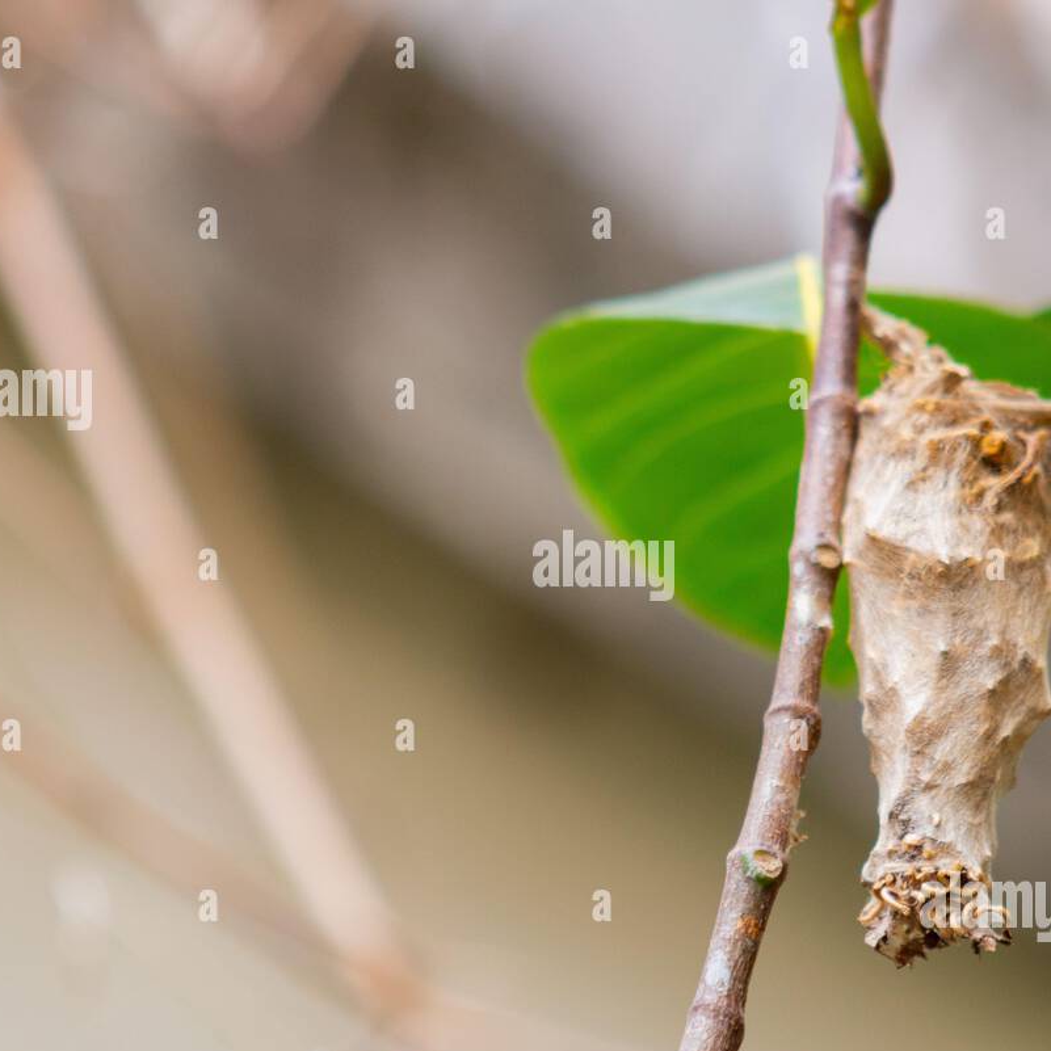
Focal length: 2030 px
Depth of the dried plant debris at pixel 950,622 from the viewer, in centimeters? Return JSON.
=> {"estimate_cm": 12.1}
Please determine how far apart the dried plant debris at pixel 950,622 and the green leaf at pixel 732,417 are. Measure in centimeters. Return JSON.
=> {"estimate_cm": 4.9}
